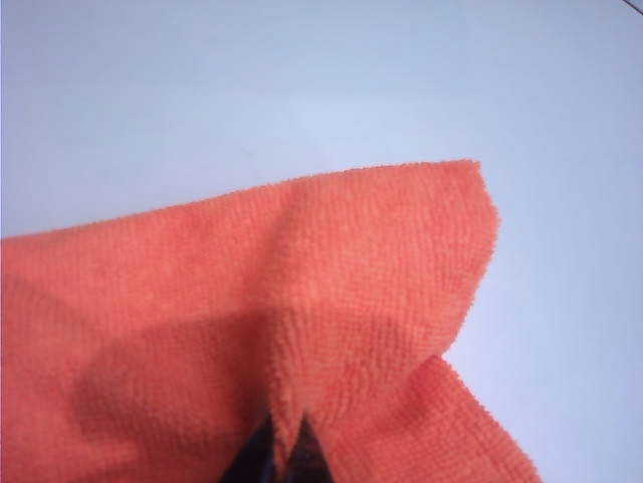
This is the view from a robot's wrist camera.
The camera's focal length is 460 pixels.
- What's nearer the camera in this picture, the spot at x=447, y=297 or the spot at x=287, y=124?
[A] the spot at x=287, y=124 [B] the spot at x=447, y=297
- [B] the spot at x=447, y=297
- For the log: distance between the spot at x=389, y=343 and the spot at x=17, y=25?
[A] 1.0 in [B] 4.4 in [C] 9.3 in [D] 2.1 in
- [C] 9.3 in
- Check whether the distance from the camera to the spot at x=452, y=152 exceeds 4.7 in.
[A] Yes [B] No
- [A] Yes
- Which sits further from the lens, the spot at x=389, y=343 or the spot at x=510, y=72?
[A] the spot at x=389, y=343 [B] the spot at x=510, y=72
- [B] the spot at x=510, y=72
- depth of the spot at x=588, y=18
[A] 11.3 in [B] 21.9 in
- [A] 11.3 in
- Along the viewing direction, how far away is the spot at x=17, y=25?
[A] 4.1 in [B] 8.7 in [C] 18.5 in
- [B] 8.7 in
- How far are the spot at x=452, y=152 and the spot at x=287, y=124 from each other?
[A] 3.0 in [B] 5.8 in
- [A] 3.0 in
